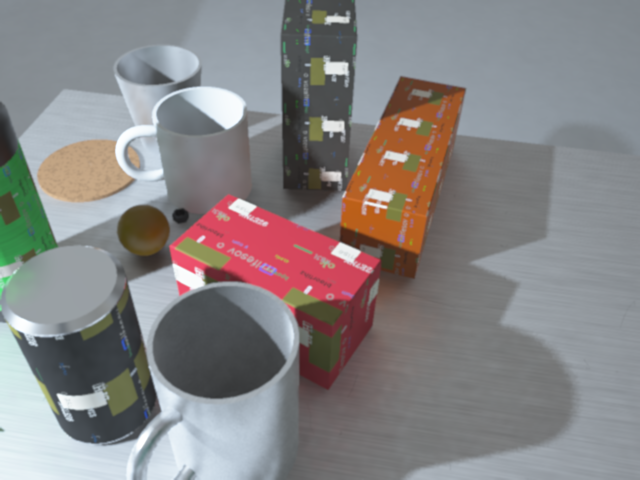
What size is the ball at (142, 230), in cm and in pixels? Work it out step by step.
True span ≈ 4.1 cm
Opposite edges: (117, 230), (169, 230)
Span in pixels = 169 − 117 = 52 px
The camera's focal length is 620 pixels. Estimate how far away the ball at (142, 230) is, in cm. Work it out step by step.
Distance = focal length × true span / span in pixels = 620 × 4.1 / 52 = 48.9 cm
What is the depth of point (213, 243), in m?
0.43
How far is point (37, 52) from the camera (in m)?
2.29
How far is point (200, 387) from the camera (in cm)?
40.8
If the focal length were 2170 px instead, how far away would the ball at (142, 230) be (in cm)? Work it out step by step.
Distance = focal length × true span / span in pixels = 2170 × 4.1 / 52 = 171.1 cm
